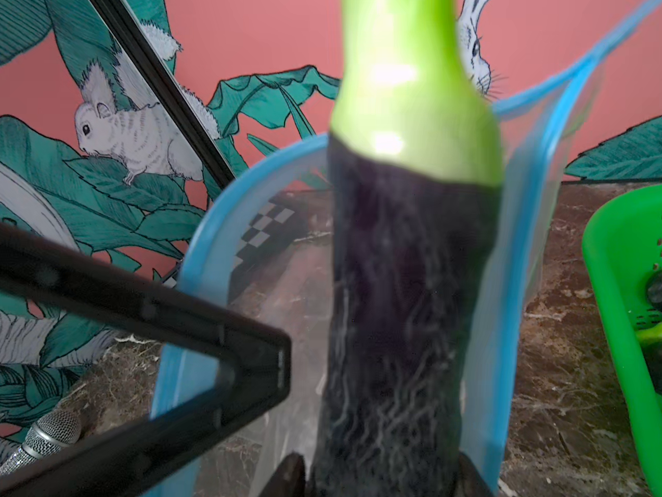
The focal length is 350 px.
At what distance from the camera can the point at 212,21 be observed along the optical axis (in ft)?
1.89

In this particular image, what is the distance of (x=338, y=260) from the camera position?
0.225 ft

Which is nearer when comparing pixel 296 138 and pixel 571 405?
pixel 571 405

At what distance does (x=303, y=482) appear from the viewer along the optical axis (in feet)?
0.29

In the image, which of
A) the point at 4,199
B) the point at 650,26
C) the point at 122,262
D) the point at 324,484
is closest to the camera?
the point at 324,484

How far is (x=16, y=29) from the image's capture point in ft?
1.81

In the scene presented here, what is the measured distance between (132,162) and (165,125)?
95 millimetres

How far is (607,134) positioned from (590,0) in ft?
0.48

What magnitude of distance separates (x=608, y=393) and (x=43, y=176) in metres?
0.75

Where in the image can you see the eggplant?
(396,326)

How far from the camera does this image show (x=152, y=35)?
25.69 inches

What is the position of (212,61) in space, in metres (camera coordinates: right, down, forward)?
(-0.193, -0.289, 0.629)

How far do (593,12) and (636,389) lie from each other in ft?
1.20

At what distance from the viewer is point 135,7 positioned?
62.9 centimetres

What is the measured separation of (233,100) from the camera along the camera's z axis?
662 mm

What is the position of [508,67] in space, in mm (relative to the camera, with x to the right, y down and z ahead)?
(220, -207, 418)

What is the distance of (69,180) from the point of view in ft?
1.96

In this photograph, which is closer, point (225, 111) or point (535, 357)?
point (535, 357)
